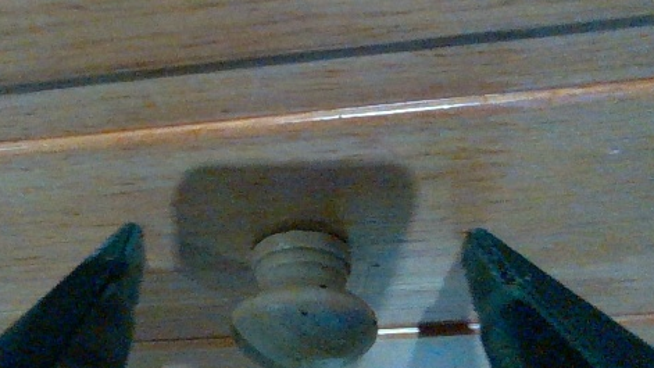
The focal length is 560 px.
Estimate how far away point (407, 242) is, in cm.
10.5
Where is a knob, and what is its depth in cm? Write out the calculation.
Location: (304, 327)
Endpoints: (240, 303), (365, 303)
Span in pixels = 365 − 240 = 125 px
Actual span ≈ 2.1 cm
Depth = focal length × actual span / span in pixels = 560 × 2.1 / 125 = 9.4 cm
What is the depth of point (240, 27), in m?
0.074
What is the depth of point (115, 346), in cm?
8.7
